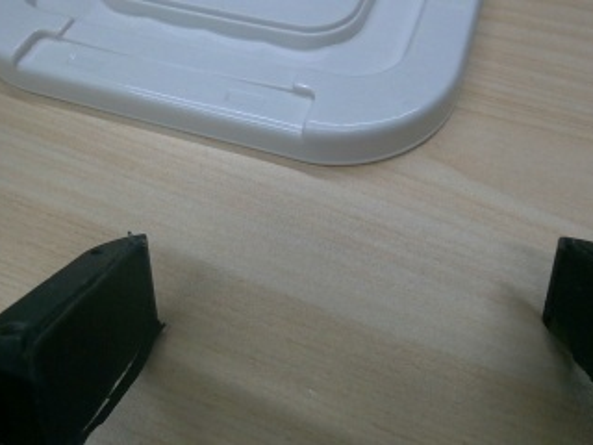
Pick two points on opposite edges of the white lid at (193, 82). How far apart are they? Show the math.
Real span: about 14.0 cm
Opposite edges: (10, 82), (458, 82)
Span in pixels = 458 - 10 = 448 px
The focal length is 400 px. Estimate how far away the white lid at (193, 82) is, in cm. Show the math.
Depth = focal length * real span / span in pixels = 400 * 14.0 / 448 = 12.5 cm
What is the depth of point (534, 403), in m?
0.088
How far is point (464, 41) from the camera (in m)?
0.124
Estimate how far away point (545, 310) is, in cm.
9.5
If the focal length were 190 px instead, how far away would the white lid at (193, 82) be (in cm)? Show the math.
Depth = focal length * real span / span in pixels = 190 * 14.0 / 448 = 5.9 cm
